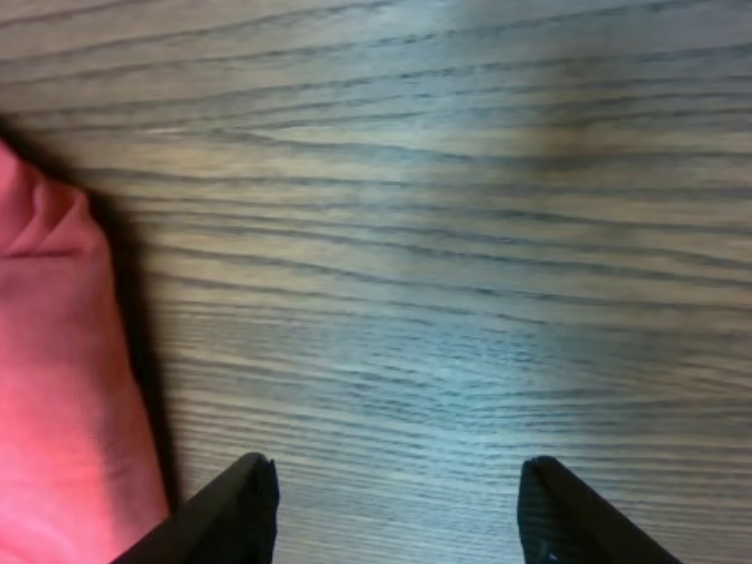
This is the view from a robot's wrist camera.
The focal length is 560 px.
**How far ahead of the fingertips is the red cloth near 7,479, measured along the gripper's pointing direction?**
2.1 in

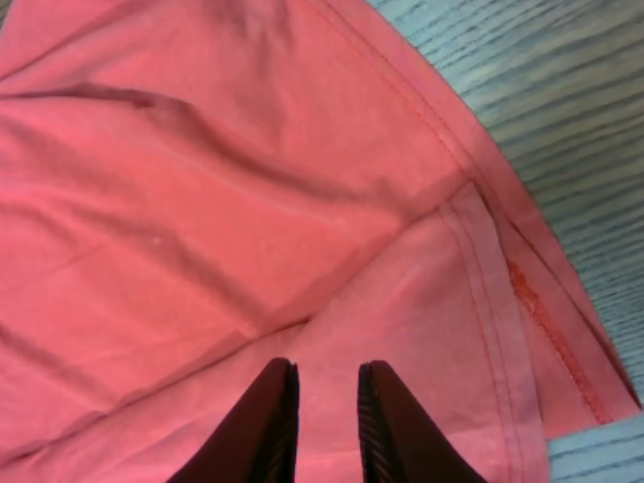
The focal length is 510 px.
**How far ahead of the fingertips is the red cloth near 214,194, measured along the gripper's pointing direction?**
6.5 in

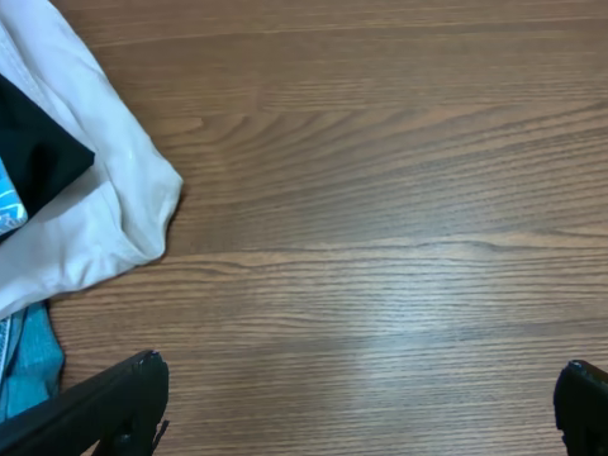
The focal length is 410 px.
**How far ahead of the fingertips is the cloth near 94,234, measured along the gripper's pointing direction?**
7.4 in

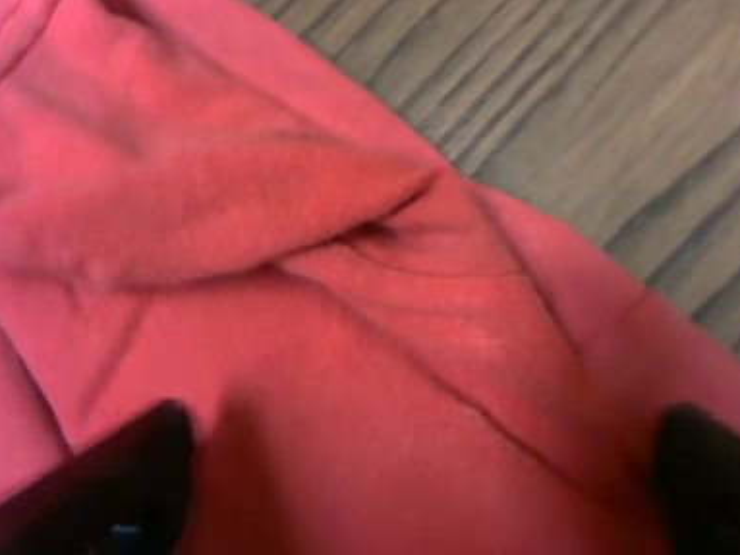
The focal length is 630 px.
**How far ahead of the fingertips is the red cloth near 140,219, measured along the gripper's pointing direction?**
1.0 in

